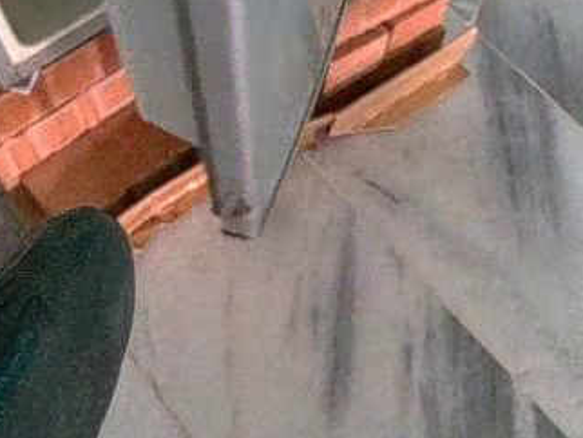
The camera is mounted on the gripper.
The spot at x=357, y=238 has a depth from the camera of 0.841 m.
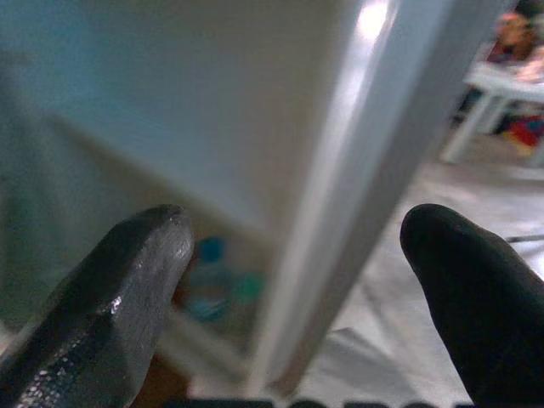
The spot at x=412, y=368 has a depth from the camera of 0.883 m.
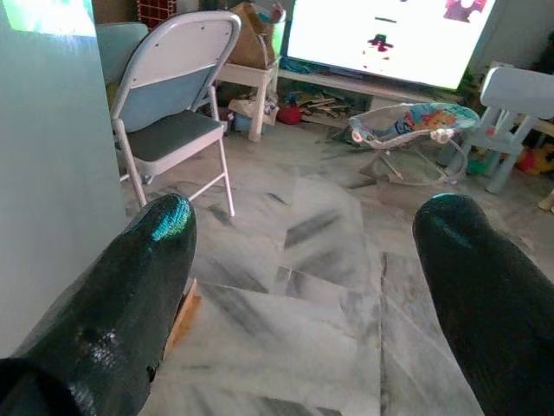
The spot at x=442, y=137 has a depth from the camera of 1.667 m.
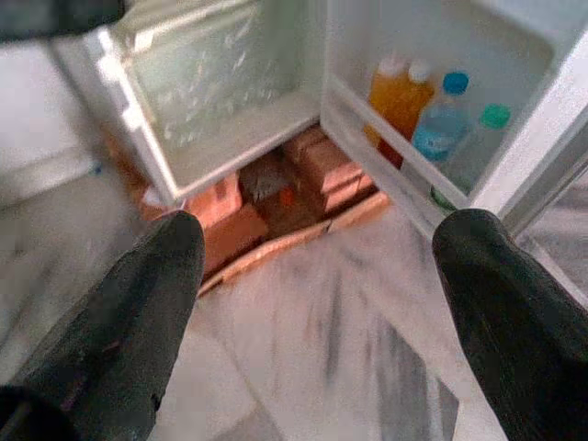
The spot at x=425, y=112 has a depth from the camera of 0.477 m.
